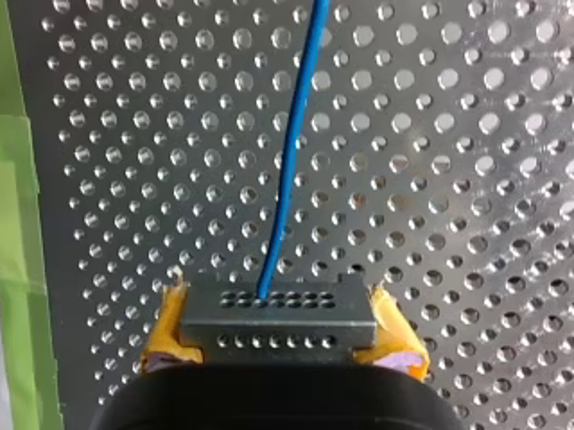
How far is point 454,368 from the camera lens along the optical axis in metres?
0.301

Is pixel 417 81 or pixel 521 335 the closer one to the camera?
pixel 417 81

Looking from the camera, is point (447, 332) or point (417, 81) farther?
point (447, 332)

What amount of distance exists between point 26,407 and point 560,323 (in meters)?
0.356

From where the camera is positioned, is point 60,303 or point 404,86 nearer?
point 404,86

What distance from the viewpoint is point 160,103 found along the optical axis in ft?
0.972

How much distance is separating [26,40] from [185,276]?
0.160 meters

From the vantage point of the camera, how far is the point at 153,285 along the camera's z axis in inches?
12.98

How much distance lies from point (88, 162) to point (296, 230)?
12.8cm

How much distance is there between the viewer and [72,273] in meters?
0.340

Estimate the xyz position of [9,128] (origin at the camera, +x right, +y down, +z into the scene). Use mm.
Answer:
(-165, -52, 319)

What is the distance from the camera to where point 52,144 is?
315mm

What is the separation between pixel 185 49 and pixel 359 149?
104mm

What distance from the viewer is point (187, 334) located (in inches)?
4.45

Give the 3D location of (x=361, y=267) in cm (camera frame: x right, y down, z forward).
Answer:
(4.1, 2.9, 29.9)

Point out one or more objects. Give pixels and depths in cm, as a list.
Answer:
- grey connector (278, 318): 11.2 cm

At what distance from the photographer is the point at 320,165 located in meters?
0.285

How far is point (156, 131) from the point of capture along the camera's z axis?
298mm
